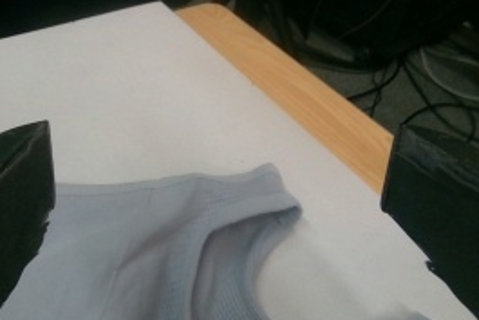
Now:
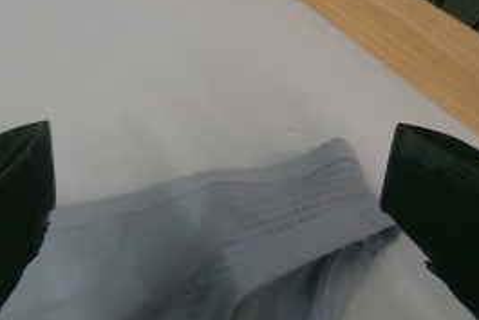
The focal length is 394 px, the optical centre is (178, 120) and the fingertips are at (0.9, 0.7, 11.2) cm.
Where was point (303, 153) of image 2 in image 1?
[248, 171]
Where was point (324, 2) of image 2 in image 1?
[271, 88]
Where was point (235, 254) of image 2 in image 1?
[209, 214]
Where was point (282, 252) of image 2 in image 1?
[233, 212]
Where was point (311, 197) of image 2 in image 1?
[250, 189]
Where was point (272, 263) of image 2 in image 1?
[227, 216]
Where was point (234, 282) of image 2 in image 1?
[206, 224]
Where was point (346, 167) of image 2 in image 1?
[271, 177]
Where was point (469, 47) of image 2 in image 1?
[360, 124]
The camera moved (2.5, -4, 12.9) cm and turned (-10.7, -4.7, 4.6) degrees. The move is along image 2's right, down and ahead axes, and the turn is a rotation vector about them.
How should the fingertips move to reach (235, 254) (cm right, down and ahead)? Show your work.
Same point in image 1: (209, 214)
Lens distortion: small
Corrected for the turn = (209, 214) rotated by (10.7, 4.7, -4.6) degrees = (245, 135)
Disparity in y = 135 - 254 = -119 px
Pixels from centre = 135 - 120 = 15 px
Depth = (focal length × move down - pixels from centre × move ahead) / disparity = (394 × (-4) - 15 × 12.9) / (-119) = (-1576 - 193.5) / (-119) = -1769.5 / (-119) = 14.9 cm
Right of the camera = (x - centre x) × depth / focal length = (235 - 178) × 14.9 / 394 = 2.2 cm
Down from the camera = (y - centre y) × depth / focal length = (254 - 120) × 14.9 / 394 = 5.1 cm
Offset = (right, down, depth) - fingertips = (2.2, 5.1, 14.9) - (0.9, 0.7, 11.2) = (1.3, 4.4, 3.7) cm
Between the fingers? no
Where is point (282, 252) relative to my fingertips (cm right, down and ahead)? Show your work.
Same point in image 1: (233, 212)
Lens distortion: small
Corrected for the turn = (233, 212) rotated by (10.7, 4.7, -4.6) degrees = (269, 132)
Disparity in y = 132 - 252 = -120 px
Pixels from centre = 132 - 120 = 12 px
Depth = (focal length × move down - pixels from centre × move ahead) / disparity = (394 × (-4) - 12 × 12.9) / (-120) = (-1576 - 154.8) / (-120) = -1730.8 / (-120) = 14.4 cm
Right of the camera = (x - centre x) × depth / focal length = (282 - 178) × 14.4 / 394 = 3.8 cm
Down from the camera = (y - centre y) × depth / focal length = (252 - 120) × 14.4 / 394 = 4.8 cm
Offset = (right, down, depth) - fingertips = (3.8, 4.8, 14.4) - (0.9, 0.7, 11.2) = (2.9, 4.1, 3.2) cm
Between the fingers? no
